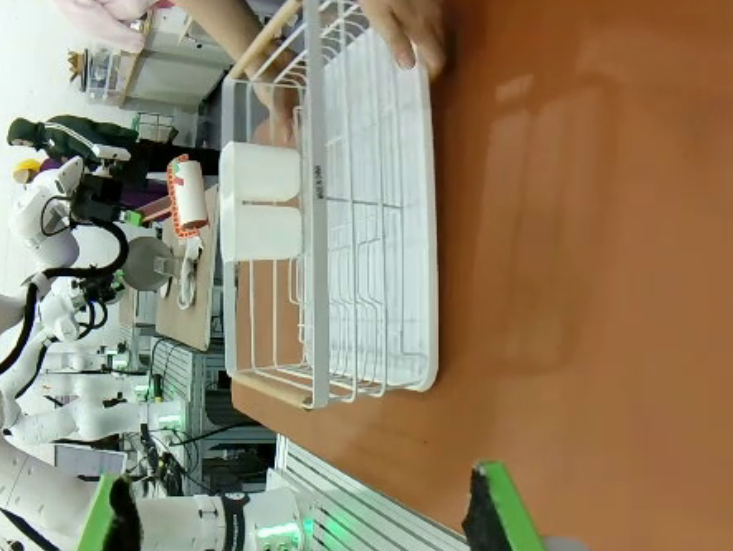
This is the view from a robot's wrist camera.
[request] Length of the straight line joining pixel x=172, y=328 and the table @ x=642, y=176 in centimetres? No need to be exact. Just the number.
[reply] 207
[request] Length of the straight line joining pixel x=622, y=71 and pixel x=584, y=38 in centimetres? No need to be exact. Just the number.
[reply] 6
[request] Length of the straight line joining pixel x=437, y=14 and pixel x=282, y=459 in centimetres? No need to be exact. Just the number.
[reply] 90
